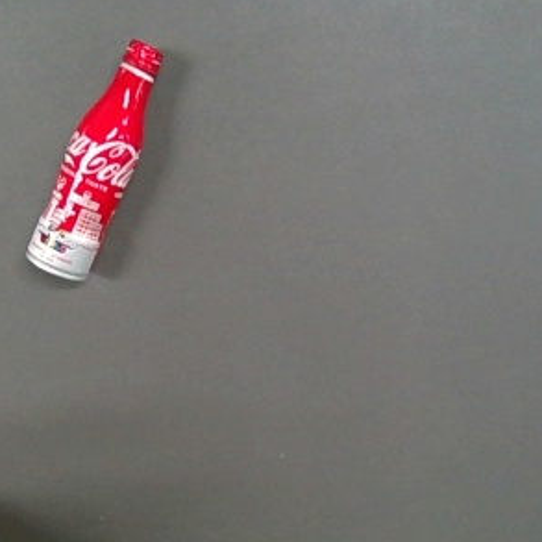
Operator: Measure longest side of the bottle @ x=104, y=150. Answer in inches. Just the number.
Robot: 7.4
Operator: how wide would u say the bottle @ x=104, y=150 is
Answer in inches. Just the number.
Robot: 2.0
